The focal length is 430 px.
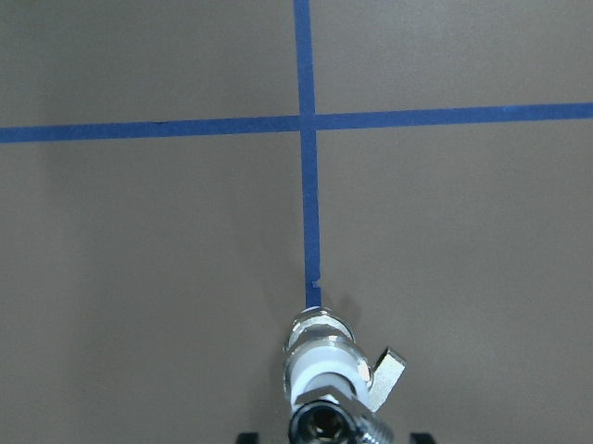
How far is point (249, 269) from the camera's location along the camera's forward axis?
27.4cm

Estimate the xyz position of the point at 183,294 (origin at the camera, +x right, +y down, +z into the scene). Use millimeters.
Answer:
(-73, 48, 276)

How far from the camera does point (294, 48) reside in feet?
0.88

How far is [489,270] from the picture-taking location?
0.885ft

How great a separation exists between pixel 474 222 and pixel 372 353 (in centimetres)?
10.5

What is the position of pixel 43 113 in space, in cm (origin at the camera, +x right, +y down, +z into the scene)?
(-16.4, -7.0, 27.6)

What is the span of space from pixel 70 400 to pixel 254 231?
16.5 centimetres

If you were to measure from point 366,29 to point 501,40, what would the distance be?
0.08 meters

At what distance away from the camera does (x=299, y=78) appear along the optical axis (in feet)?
0.89

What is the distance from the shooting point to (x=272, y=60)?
0.27 metres

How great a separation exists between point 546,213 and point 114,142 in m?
0.28

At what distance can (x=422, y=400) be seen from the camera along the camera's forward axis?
273 millimetres

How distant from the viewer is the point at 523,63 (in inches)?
10.46

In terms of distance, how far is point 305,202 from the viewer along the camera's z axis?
0.27 m

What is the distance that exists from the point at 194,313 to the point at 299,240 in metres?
0.08

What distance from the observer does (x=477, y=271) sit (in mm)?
270

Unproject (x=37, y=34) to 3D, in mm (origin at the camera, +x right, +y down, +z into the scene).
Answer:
(-167, -120, 274)

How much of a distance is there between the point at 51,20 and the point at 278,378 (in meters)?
0.27
